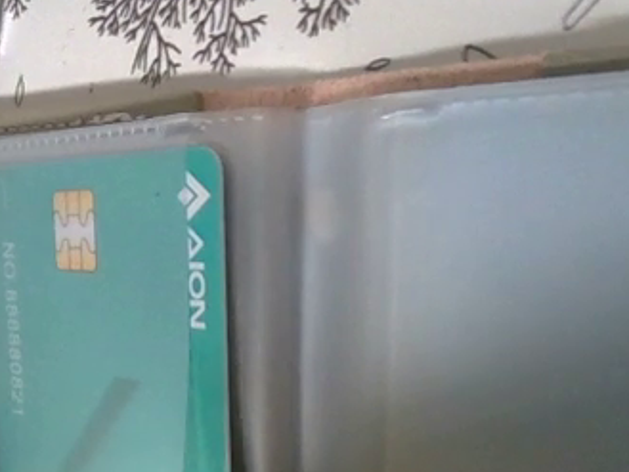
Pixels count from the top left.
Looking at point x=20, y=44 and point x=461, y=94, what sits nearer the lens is point x=461, y=94.
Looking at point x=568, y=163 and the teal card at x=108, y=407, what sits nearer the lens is point x=568, y=163.
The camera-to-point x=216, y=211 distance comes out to 3.5 in.
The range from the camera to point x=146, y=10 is 4.2 in.
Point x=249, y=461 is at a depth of 3.5 in.
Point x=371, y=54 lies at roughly 3.6 in from the camera.
